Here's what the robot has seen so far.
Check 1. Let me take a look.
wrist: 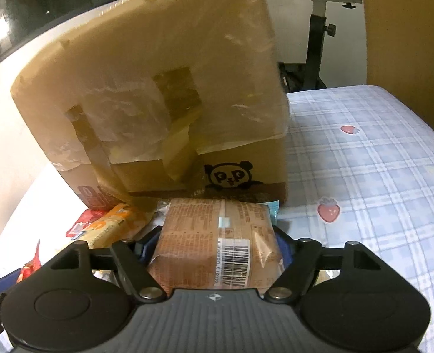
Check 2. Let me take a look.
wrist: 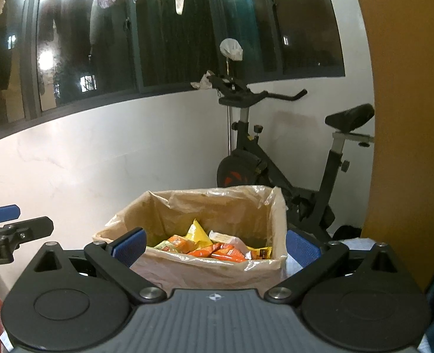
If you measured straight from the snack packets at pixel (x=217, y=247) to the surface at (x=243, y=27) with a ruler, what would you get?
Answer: 1796 millimeters
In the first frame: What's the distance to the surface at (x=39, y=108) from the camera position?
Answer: Roughly 165 millimeters from the viewpoint.
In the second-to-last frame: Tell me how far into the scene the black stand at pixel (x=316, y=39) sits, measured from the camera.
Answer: Roughly 691 millimeters from the viewpoint.
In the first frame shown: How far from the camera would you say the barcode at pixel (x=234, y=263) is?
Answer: It's roughly 104 millimeters from the lens.
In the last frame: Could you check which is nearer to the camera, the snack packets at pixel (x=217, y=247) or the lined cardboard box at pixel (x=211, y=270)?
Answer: It's the lined cardboard box.
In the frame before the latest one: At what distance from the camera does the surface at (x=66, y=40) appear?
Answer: Roughly 117 millimeters.
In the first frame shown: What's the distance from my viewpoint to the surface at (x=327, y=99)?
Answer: It's 364 millimeters away.
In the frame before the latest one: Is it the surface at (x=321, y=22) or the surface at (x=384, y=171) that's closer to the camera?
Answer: Looks like the surface at (x=384, y=171).
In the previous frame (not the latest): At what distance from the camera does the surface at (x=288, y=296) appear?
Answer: Depth: 54 millimeters.
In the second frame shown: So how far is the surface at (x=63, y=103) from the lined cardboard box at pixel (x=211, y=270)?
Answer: Just about 1312 millimeters.
